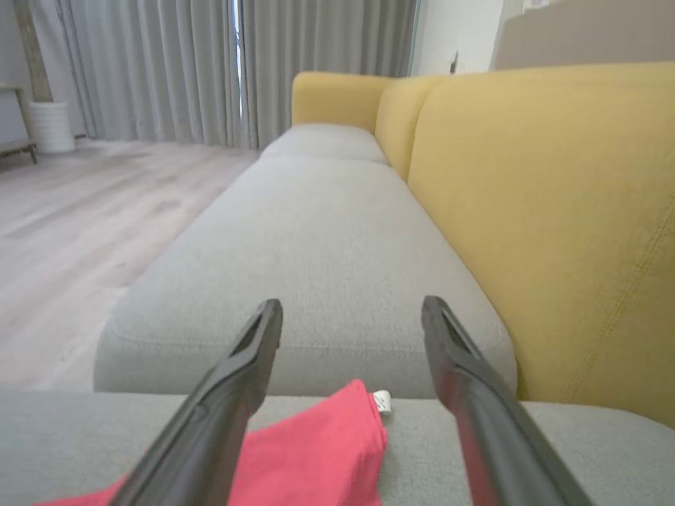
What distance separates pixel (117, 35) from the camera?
approx. 9.9 feet
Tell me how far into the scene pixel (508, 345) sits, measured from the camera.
approx. 1.5 feet
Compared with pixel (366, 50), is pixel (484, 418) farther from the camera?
no
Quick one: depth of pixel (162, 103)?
approx. 10.5 feet
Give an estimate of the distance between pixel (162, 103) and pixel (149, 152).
approx. 2.0 feet
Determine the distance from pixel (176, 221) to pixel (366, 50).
approx. 7.7 feet
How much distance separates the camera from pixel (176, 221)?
approx. 5.3 feet
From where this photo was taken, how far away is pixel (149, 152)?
approx. 9.5 feet
